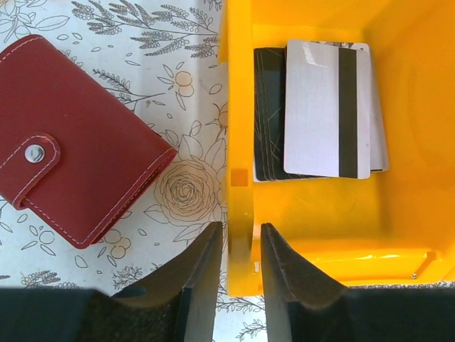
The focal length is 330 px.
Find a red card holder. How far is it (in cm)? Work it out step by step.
Location: (70, 156)
Edges: (2, 195), (100, 86)
Size in pixels = √((100 - 2)² + (195 - 86)²) = 147 px
Physical size ≈ 7.8 cm
Distance = focal length × physical size / size in pixels = 330 × 7.8 / 147 = 17.5 cm
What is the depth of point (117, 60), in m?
0.20
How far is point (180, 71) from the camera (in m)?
0.21
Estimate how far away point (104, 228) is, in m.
0.18
